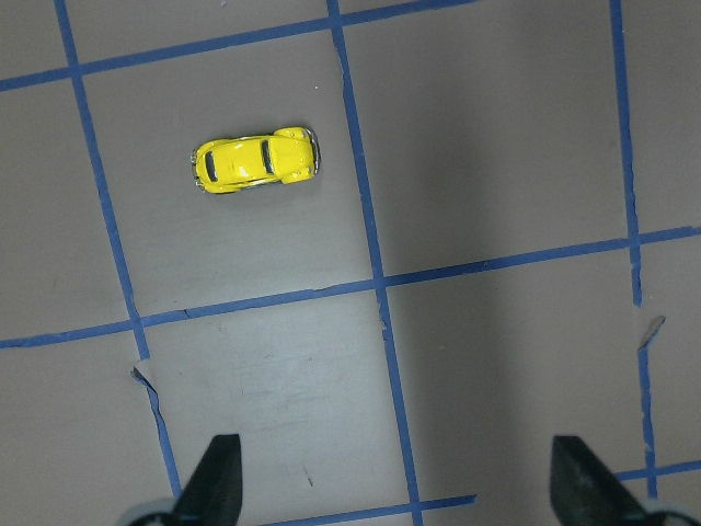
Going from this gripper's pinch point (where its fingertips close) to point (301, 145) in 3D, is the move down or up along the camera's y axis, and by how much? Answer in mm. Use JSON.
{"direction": "up", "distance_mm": 161}

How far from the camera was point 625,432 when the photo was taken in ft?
1.67

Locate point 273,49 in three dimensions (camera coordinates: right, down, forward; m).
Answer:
(-0.074, -0.191, 0.455)

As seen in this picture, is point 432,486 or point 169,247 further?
point 432,486

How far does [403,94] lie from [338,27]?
0.08 metres

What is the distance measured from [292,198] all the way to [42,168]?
0.24 m

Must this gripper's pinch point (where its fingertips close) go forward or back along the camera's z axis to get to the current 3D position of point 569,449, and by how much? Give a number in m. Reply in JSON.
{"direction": "back", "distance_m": 0.026}

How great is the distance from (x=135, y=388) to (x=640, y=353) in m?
0.50

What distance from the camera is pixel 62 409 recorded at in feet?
1.69

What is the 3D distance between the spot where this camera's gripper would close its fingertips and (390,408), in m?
0.36

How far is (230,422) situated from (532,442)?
30.7cm

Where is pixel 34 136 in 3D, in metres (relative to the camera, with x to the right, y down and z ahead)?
(-0.299, -0.117, 0.470)

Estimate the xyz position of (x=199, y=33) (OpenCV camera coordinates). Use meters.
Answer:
(-0.139, -0.205, 0.454)

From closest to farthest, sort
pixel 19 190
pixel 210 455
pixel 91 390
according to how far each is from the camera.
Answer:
pixel 210 455 → pixel 19 190 → pixel 91 390

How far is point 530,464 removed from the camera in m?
0.52

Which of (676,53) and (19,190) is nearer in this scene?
(676,53)

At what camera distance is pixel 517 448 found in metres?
0.51

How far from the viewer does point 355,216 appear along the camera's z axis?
1.569 feet

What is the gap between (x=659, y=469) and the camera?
1.686 feet

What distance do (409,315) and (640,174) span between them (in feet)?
0.82

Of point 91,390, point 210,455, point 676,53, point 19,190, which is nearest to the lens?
point 210,455

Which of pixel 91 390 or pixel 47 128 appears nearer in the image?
pixel 47 128

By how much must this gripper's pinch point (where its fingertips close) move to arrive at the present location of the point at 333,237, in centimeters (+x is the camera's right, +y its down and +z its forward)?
(-3.3, -8.2, 32.1)

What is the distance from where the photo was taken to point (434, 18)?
44.6 centimetres

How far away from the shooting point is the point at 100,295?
1.624 feet

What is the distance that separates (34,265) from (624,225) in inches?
22.26

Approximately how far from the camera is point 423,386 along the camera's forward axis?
1.654 ft
